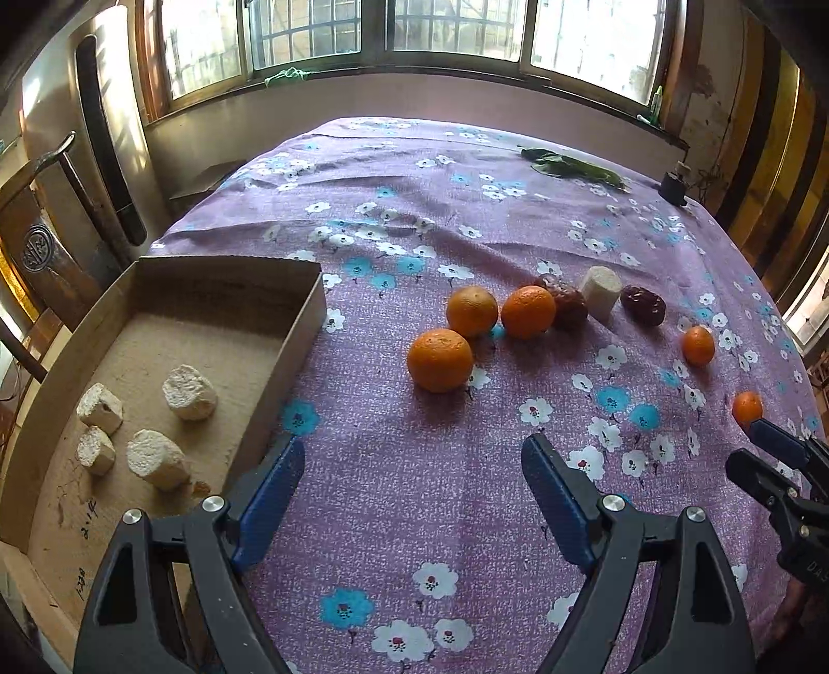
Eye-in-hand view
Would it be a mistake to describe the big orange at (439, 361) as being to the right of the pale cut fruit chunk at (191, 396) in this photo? no
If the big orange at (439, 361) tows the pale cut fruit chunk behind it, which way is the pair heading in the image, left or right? right
